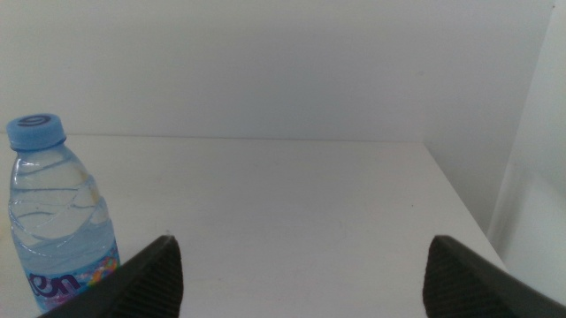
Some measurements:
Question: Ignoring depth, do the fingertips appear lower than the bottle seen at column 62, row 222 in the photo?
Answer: yes

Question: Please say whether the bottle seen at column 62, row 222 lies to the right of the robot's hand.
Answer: no

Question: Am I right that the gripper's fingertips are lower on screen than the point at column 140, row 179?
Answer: yes

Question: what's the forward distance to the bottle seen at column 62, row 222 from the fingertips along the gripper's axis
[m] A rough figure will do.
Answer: 0.14 metres

